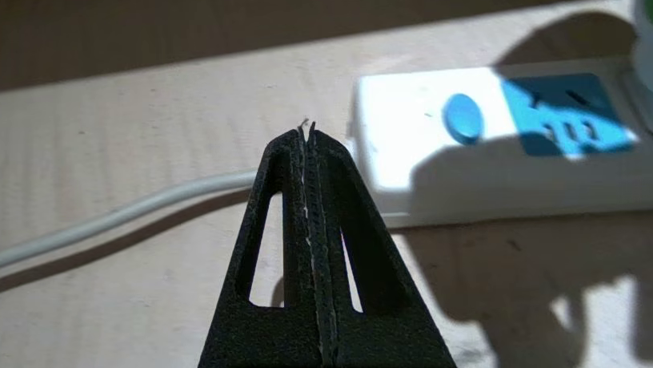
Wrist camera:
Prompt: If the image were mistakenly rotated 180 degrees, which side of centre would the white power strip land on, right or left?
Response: left

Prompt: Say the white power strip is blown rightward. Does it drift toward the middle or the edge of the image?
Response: the edge

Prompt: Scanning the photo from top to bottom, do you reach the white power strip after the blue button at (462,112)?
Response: yes

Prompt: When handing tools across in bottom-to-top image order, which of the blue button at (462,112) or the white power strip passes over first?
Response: the white power strip

